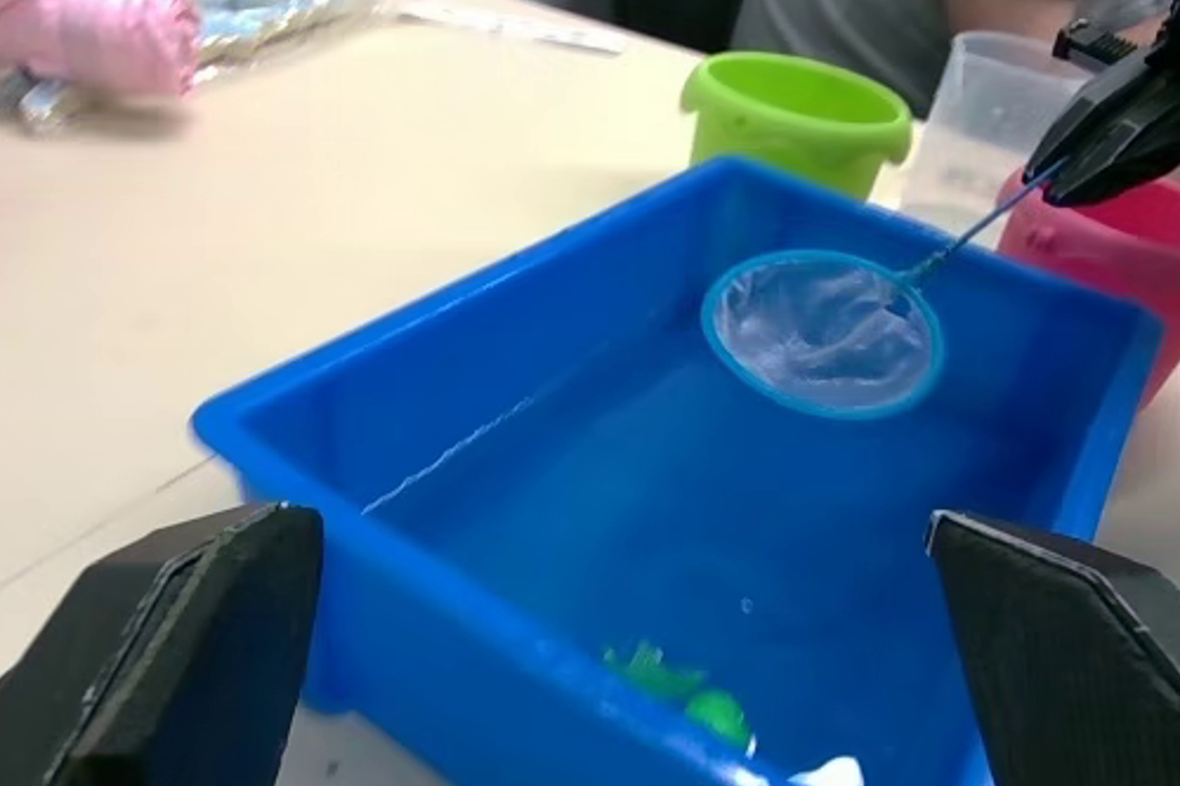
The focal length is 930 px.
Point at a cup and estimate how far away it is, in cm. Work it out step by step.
Position in the image: (758, 121)
Endpoints: (682, 95), (910, 146)
Apparent size = sqrt((910 - 682)^2 + (146 - 95)^2) = 234 px
Actual size ≈ 11.4 cm
Depth = focal length * actual size / apparent size = 930 * 11.4 / 234 = 45.3 cm
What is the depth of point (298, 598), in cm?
9.2
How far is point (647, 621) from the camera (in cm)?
27.4
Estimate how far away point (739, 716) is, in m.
0.250
